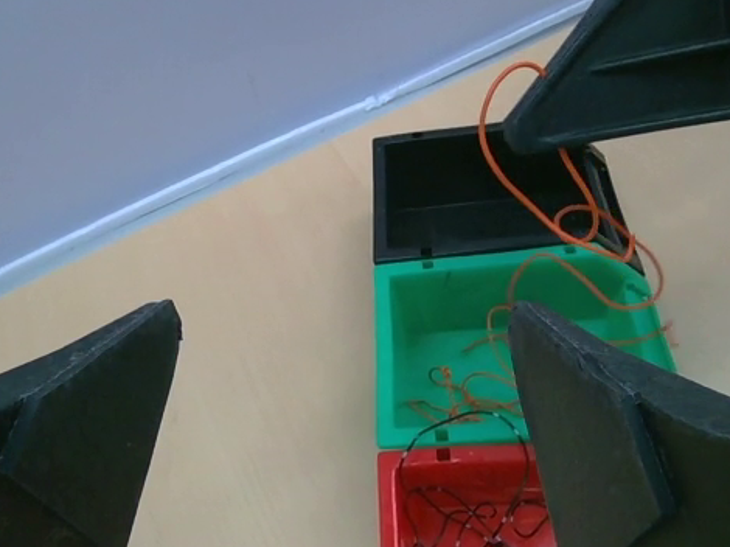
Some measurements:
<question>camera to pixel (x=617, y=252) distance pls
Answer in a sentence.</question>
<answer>The range from the camera to pixel (x=617, y=252) is 0.380 m.</answer>
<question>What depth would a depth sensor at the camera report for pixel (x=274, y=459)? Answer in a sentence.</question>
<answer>From the viewpoint of this photo, pixel (x=274, y=459) is 0.408 m away.</answer>
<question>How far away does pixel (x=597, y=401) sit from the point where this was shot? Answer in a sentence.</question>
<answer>By my estimate, pixel (x=597, y=401) is 0.095 m from the camera.</answer>
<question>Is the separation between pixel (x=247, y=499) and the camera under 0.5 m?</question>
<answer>yes</answer>
